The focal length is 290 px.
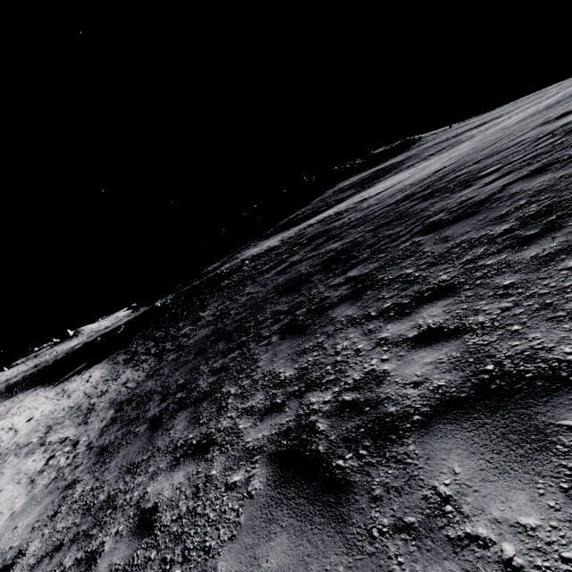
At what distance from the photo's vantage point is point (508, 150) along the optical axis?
8.83 m

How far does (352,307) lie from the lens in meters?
5.59

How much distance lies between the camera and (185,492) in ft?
11.7

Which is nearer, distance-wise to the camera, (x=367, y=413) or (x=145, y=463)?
(x=367, y=413)

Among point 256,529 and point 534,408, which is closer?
point 534,408

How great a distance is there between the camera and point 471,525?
151 cm

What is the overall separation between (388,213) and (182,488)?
36.9 feet

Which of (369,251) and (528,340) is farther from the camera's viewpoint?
(369,251)

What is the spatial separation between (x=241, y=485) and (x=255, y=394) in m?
1.96

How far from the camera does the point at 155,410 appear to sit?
8.11 metres

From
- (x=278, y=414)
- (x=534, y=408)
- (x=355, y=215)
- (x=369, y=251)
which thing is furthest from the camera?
(x=355, y=215)

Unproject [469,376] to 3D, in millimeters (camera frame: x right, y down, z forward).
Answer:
(1529, 755, 2381)

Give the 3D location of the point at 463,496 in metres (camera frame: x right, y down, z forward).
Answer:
(1.02, 1.22, 1.65)

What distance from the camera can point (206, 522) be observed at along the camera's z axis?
284 cm

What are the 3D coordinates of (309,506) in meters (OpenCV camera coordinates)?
(0.19, 1.73, 2.25)

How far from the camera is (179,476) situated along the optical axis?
4.04 metres

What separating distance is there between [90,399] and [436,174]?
20.9 metres

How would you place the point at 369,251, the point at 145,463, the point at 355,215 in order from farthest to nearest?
the point at 355,215, the point at 369,251, the point at 145,463

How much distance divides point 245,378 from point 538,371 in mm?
4875

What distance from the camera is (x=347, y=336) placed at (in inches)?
183

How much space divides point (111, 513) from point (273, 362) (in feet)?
11.1

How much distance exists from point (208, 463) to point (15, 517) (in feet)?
23.2

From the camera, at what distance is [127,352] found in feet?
76.0
